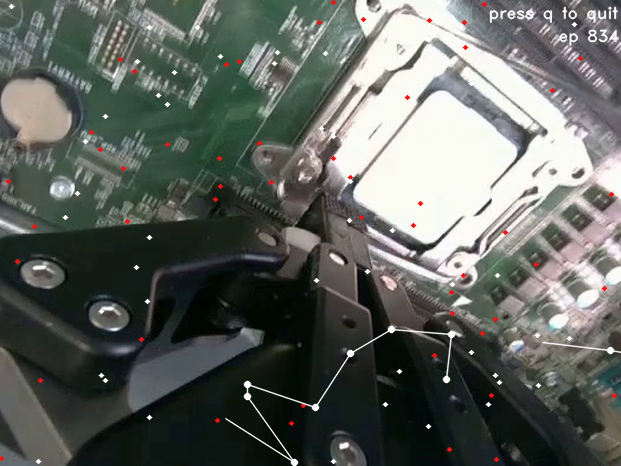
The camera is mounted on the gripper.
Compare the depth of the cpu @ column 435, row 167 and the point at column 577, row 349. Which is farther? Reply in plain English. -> The point at column 577, row 349 is further away.
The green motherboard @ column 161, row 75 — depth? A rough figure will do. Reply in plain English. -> Around 14cm.
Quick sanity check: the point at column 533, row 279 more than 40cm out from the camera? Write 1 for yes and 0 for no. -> 0
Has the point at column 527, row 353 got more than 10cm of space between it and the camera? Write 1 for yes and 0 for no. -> 1
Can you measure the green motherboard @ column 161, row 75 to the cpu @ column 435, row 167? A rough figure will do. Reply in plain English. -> 9cm or so.
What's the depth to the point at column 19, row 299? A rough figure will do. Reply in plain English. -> It's 7cm away.
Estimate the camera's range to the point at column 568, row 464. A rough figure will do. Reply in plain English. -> The depth is 9cm.
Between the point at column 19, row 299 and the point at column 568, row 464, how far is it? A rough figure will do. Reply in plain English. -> Looks like 10cm.
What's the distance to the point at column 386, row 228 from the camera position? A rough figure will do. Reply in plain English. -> 17cm from the camera.
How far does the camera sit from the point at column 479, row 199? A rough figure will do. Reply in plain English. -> 17cm, roughly.
